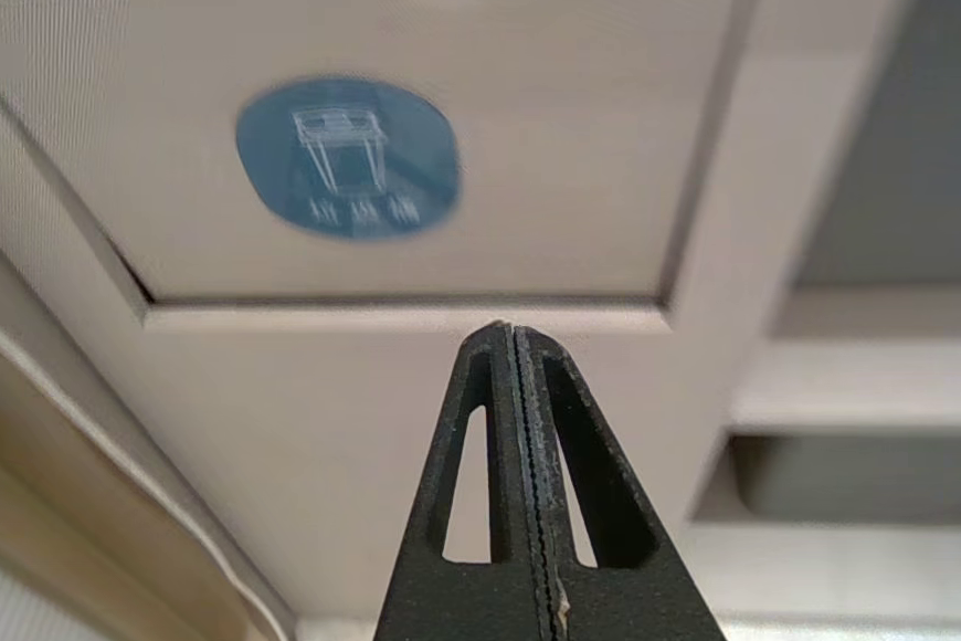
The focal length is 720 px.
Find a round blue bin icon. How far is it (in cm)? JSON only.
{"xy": [347, 150], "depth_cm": 33.0}
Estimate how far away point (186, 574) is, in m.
0.652
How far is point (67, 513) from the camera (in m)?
0.529
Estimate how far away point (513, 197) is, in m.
0.354
